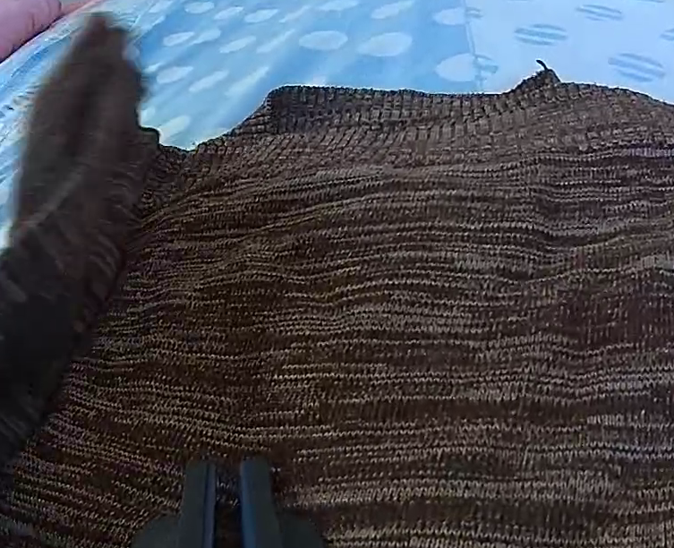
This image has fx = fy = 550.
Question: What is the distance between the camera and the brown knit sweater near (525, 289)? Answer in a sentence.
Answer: The camera sees the brown knit sweater near (525, 289) at a depth of 13.1 cm.

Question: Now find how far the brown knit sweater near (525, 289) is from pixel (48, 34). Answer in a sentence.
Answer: The distance separating pixel (48, 34) and the brown knit sweater near (525, 289) is roughly 104.6 cm.

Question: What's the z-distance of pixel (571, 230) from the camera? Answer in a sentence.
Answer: Looking through the camera, pixel (571, 230) is about 14.3 cm away.

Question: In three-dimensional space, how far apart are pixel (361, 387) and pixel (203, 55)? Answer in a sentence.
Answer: The segment joining pixel (361, 387) and pixel (203, 55) has a length of 36.8 cm.

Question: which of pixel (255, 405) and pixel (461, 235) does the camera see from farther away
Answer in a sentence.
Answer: From the camera's viewpoint, the farther of pixel (255, 405) and pixel (461, 235) is pixel (461, 235).

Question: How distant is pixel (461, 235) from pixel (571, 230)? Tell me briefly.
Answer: Straight-line distance, pixel (571, 230) to pixel (461, 235): 3.2 cm.

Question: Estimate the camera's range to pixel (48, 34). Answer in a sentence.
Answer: In this image, the depth of pixel (48, 34) is roughly 87.1 cm.

